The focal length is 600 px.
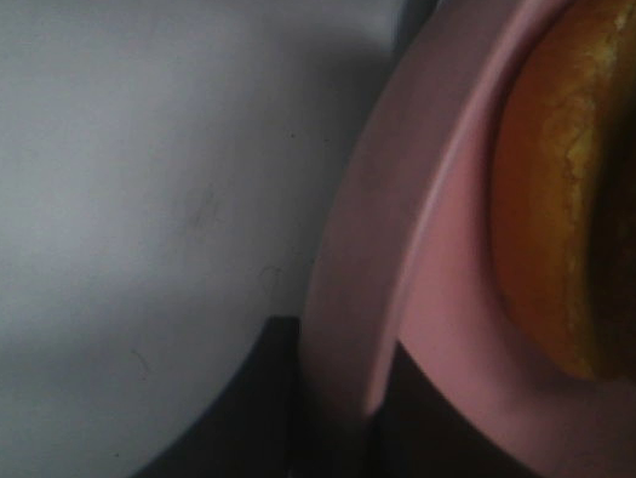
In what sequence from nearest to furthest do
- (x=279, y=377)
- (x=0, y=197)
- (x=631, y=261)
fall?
(x=279, y=377), (x=631, y=261), (x=0, y=197)

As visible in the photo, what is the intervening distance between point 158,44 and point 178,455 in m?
0.144

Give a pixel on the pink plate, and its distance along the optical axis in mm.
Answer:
(419,215), 84 mm

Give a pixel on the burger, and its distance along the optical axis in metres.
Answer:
[565, 204], 0.140 metres

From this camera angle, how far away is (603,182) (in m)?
0.143

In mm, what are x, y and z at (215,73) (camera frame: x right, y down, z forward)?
(-34, -55, 200)

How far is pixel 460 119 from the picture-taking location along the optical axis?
0.275 feet

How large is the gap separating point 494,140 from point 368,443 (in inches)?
3.62

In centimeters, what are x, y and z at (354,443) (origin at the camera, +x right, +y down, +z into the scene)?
(0.5, 2.9, 9.0)

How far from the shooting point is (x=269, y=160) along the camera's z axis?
223 millimetres

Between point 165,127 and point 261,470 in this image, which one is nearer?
point 261,470

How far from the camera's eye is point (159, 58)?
18.6 centimetres

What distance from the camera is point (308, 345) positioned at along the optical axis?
0.323 ft

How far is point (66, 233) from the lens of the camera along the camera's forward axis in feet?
0.588

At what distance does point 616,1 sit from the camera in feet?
0.453

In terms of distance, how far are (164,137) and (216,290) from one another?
0.059 m

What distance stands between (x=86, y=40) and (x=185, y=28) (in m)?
0.032

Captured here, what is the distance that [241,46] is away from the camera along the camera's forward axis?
0.671 ft

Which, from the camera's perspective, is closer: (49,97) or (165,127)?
(49,97)
